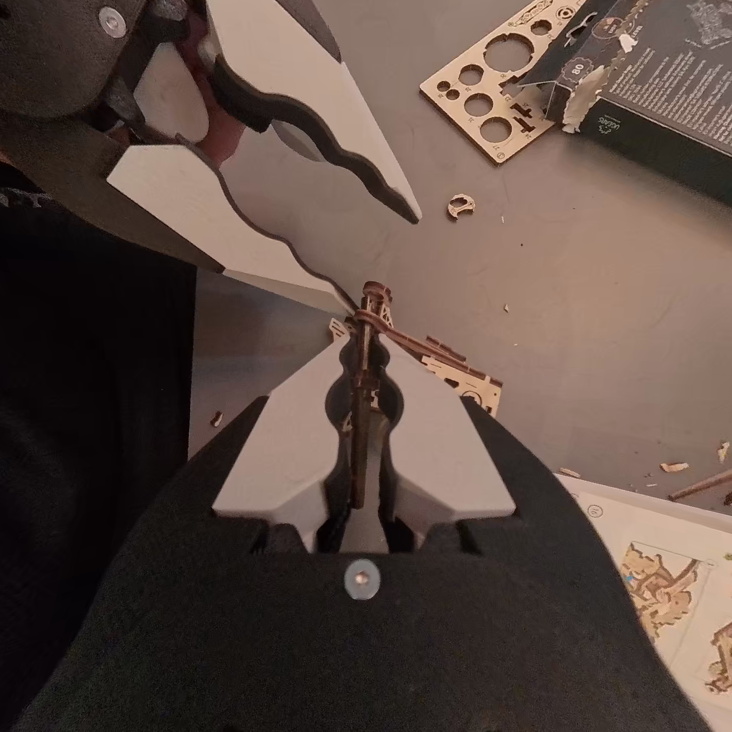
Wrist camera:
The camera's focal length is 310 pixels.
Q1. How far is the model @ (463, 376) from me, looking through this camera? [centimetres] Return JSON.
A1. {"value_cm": 15.5}

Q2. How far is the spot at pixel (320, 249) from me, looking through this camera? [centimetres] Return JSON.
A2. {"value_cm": 22.0}

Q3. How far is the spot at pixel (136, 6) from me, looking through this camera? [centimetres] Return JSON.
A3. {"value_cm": 8.3}

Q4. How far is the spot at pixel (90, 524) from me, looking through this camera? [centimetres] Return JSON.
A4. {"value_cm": 18.3}

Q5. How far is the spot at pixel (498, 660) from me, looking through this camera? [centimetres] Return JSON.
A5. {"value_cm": 4.1}

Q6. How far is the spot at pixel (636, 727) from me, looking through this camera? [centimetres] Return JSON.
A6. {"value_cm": 3.7}

